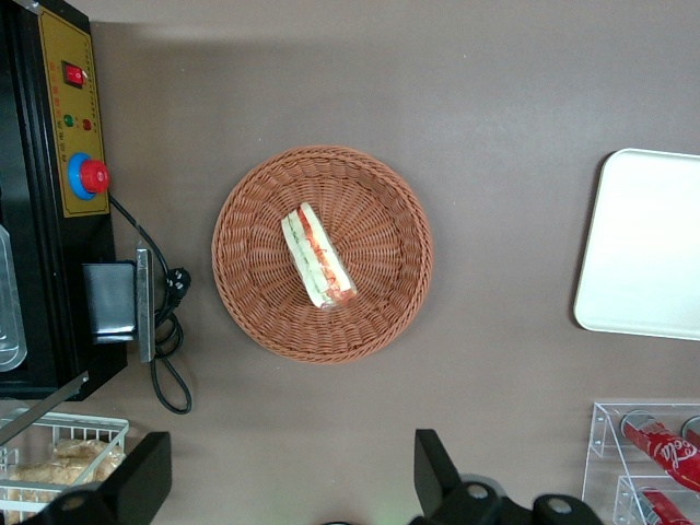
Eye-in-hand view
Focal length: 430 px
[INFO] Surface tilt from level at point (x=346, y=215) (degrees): 1
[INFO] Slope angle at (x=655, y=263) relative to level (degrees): 0
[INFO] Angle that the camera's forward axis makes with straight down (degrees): 9
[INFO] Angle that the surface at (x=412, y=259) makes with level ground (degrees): 51
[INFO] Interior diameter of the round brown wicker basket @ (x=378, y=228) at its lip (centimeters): 27
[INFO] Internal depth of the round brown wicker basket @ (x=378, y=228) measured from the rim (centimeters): 4
